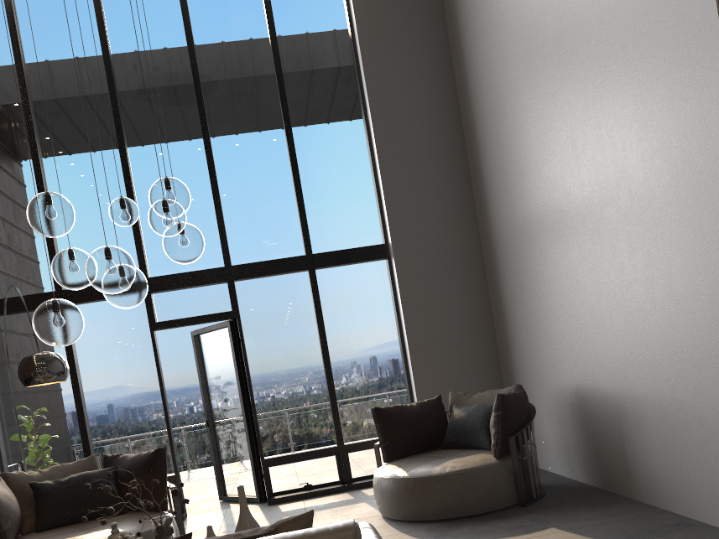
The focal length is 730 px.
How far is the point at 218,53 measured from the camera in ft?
26.8

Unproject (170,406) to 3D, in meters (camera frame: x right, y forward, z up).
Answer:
(-6.39, 24.48, -4.63)

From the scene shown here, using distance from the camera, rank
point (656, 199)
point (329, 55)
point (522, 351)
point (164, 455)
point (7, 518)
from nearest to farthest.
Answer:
point (656, 199)
point (7, 518)
point (164, 455)
point (522, 351)
point (329, 55)

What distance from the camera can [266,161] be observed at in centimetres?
807

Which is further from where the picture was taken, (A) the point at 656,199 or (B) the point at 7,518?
(B) the point at 7,518

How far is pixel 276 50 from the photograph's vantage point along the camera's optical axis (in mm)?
8150

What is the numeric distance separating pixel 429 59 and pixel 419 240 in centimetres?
191

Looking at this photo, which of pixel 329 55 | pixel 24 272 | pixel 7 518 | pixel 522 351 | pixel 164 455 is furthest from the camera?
pixel 329 55

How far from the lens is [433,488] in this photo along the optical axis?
5359mm

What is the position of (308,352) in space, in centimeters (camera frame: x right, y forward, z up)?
(-55, 782, -89)

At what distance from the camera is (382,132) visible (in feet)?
26.2

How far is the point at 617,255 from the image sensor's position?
501 centimetres

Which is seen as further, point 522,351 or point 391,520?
point 522,351

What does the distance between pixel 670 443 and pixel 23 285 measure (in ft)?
20.6

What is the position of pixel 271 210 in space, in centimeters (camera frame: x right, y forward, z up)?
(-93, 800, 61)

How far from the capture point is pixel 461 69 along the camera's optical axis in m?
7.93

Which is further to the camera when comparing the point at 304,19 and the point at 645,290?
the point at 304,19

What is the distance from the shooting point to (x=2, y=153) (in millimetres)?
7763

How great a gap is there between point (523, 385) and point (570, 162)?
245cm

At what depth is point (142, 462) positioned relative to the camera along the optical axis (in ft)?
18.7

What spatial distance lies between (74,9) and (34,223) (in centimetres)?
498

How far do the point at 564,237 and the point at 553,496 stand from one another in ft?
6.69

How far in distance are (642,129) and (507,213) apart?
2.52 meters
